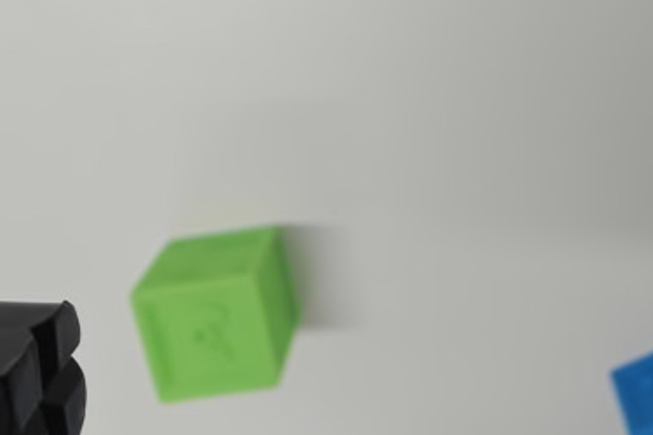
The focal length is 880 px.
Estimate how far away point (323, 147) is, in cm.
41.3
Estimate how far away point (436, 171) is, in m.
0.416
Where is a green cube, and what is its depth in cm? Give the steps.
Location: (216, 312)
Endpoints: (139, 325), (297, 302)
Size in pixels = √((297 - 139)² + (325 - 302)²) = 160 px
Real size ≈ 7.4 cm
Depth = focal length × real size / size in pixels = 880 × 7.4 / 160 = 40.7 cm
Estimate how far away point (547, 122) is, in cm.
40.8
